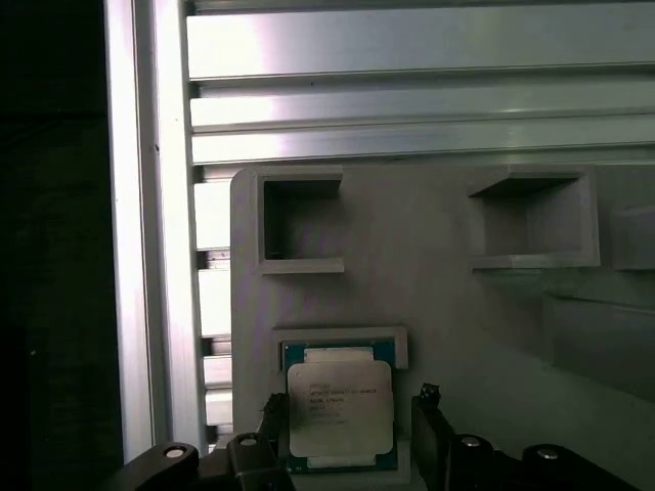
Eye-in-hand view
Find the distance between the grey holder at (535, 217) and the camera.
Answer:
~17.7 cm.
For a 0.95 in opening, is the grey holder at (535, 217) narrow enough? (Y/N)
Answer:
N.
